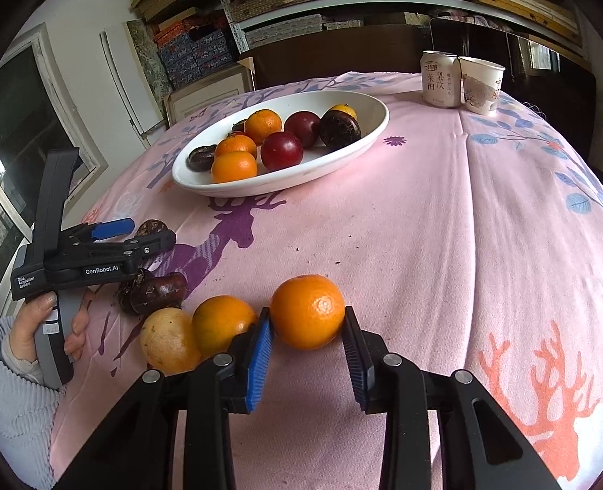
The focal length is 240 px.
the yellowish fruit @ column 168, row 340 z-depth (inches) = 4.4
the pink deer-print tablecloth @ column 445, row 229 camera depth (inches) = 5.7
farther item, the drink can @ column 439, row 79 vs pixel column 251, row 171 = drink can @ column 439, row 79
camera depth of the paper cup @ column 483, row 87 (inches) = 8.3
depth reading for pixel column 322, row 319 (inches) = 3.9
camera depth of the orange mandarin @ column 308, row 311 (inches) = 4.0
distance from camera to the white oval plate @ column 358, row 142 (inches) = 6.9
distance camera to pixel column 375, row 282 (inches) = 5.4
